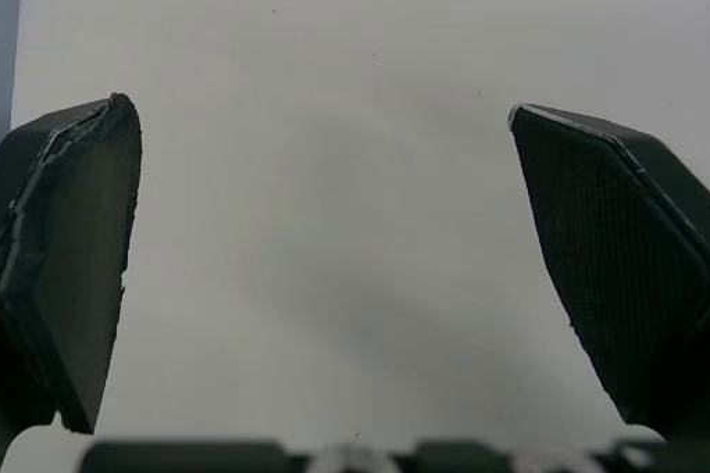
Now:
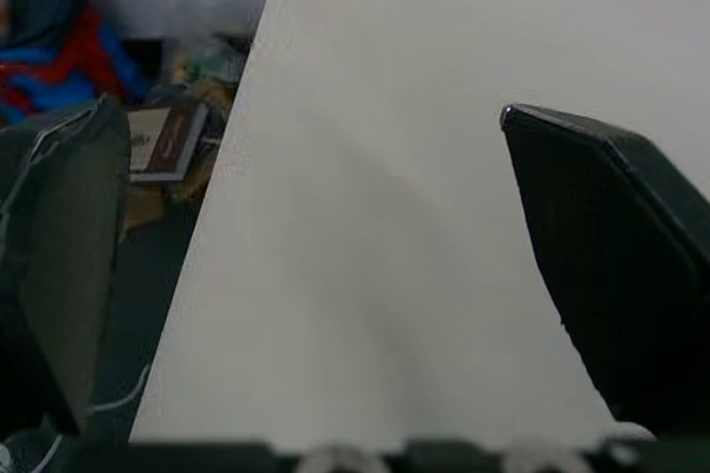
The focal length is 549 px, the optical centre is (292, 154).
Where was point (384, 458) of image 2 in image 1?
on the gripper
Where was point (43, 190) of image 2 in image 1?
on the gripper
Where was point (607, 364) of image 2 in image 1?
on the gripper
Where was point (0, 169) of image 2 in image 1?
on the gripper
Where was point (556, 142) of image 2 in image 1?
on the gripper
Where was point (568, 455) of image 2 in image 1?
on the gripper
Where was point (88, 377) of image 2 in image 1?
on the gripper
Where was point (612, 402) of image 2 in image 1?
on the gripper
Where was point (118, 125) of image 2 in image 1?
on the gripper
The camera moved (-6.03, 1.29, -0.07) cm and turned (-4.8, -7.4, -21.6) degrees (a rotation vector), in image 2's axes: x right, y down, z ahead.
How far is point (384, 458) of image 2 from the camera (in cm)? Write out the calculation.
Match in image 1: it moves with the camera, so can't triangulate
Depth by eye ≈ 5.2 cm
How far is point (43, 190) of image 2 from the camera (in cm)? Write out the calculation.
Match in image 1: it moves with the camera, so can't triangulate
Depth by eye ≈ 6.1 cm
